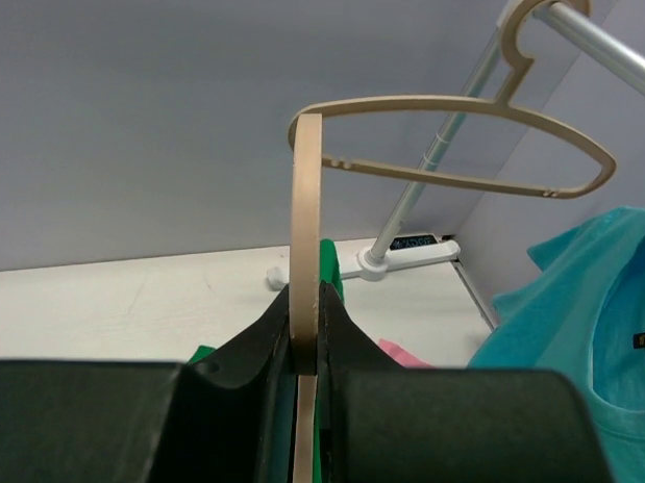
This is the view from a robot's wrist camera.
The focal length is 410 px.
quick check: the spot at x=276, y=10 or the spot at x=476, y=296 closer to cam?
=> spot at x=276, y=10
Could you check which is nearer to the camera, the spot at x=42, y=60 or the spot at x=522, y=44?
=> spot at x=42, y=60
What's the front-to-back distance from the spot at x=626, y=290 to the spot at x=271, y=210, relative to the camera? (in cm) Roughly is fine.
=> 31
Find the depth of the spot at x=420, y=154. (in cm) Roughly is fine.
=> 64
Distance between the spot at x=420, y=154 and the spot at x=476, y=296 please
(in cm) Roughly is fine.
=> 28
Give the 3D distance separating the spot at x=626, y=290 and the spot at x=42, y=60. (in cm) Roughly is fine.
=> 58
